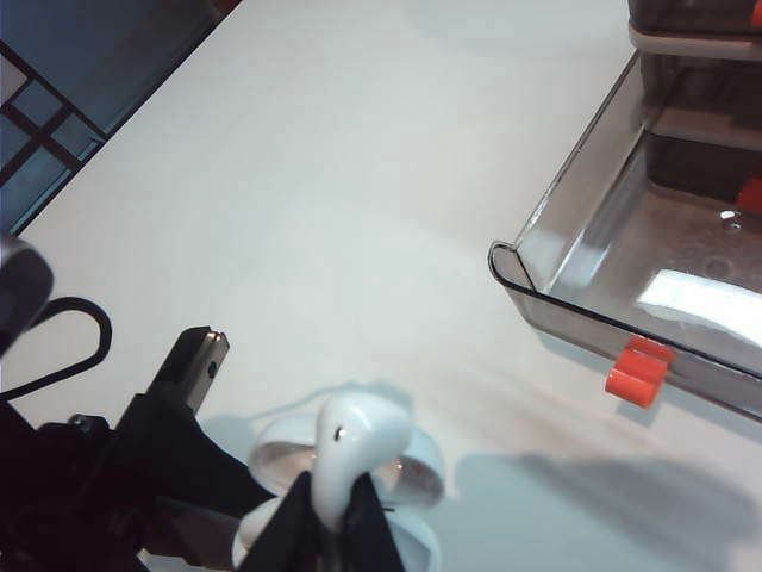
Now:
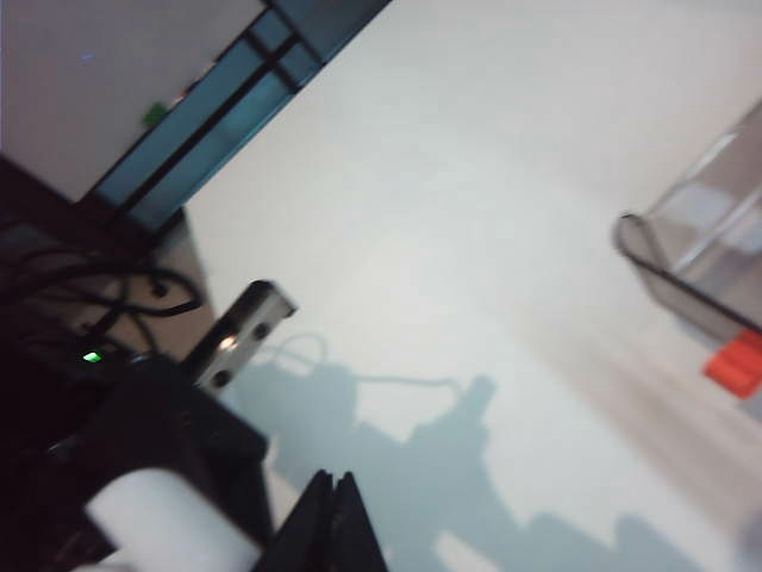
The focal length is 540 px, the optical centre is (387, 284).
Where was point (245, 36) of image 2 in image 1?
[6, 110]
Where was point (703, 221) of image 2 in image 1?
[557, 242]
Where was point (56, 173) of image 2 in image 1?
out of view
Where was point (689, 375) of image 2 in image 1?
[570, 393]
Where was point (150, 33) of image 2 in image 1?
out of view
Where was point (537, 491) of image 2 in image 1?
[454, 552]
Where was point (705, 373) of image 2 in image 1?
[605, 389]
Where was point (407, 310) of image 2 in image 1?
[267, 383]
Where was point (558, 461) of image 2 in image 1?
[468, 512]
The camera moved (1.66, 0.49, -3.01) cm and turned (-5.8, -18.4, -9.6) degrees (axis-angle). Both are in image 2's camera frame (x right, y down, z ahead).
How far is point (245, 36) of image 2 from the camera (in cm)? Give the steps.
In image 1: (6, 110)
Lens distortion: small
Without the rotation = (6, 110) rotated by (5.8, 18.4, 9.6) degrees = (247, 35)
Disparity in x = 247 - 245 = 2 px, too small to triangulate
Depth by eye ≈ 274.8 cm
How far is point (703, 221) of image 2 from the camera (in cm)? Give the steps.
In image 1: (557, 242)
Lens distortion: small
Without the rotation = (557, 242) rotated by (5.8, 18.4, 9.6) degrees = (792, 225)
Disparity in x = 792 - 703 = 89 px
Pixels from centre = 792 - 387 = 405 px
Depth = (focal length * move right - pixels from centre * move ahead) / disparity = (540 * 1.66 - 405 * (-3.01)) / 89 = (896.4 - (-1219.05)) / 89 = 2115.45 / 89 = 23.8 cm
